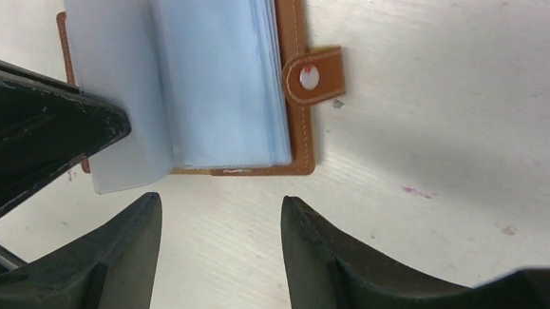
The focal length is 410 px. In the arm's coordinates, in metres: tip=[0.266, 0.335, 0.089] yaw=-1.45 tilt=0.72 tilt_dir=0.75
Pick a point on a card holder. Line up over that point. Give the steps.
Card holder: at (312, 75)
Where the gripper would land: (278, 153)
Offset right in the image ≈ 0.014 m
Offset up in the image ≈ 0.039 m
Image right, in the arm's axes = (cos(yaw), sin(yaw)) = (cos(-1.45), sin(-1.45)) = (0.121, -0.993)
Image up, in the arm's axes = (-sin(yaw), cos(yaw)) = (0.993, 0.121)
Move = offset right * image right + offset up * image up = 0.014 * (0.121, -0.993) + 0.039 * (0.993, 0.121) = (0.040, -0.009) m
Target = tip + move = (0.266, 0.335) + (0.040, -0.009) = (0.306, 0.326) m
Distance to move = sqrt(0.040^2 + (-0.009)^2) = 0.041 m
Lined up to begin with (within 0.02 m)? 0.041 >= 0.02, so no
